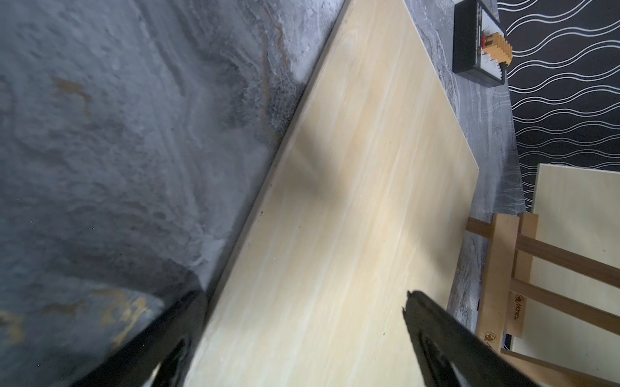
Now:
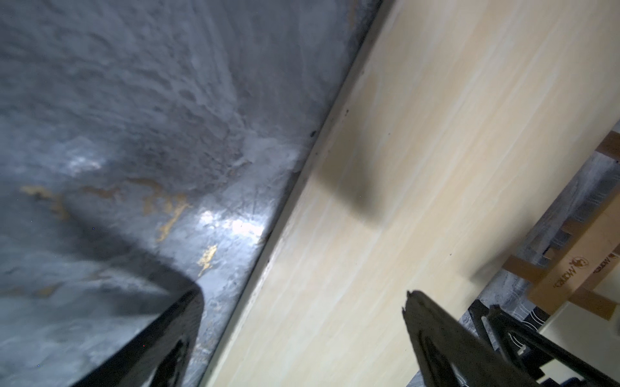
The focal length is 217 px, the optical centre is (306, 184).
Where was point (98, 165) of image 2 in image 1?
[69, 282]
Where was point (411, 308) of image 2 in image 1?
on the gripper
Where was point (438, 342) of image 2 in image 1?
on the gripper
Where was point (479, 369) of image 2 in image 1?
on the gripper
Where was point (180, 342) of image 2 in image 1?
on the gripper
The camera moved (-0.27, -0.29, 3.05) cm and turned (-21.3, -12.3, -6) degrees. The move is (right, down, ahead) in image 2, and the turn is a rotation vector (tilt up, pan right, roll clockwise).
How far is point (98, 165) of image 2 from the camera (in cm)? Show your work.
Match in image 1: (69, 282)
Lens distortion: small
With the camera's turn undone = (69, 282) rotated by (21.3, 12.3, 6) degrees = (160, 170)
Shift in x = 160 − 98 = 62 px
Pixels from centre = 160 − 306 = -146 px
Depth = (focal length × move right − pixels from centre × move ahead) / shift = (217 × (-0.27) − (-146) × 3.05) / 62 = (-58.59 − (-445.3)) / 62 = 386.71 / 62 = 6.2 cm
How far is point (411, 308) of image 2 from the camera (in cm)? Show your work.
Match in image 1: it moves with the camera, so can't triangulate
Depth ≈ 9.2 cm
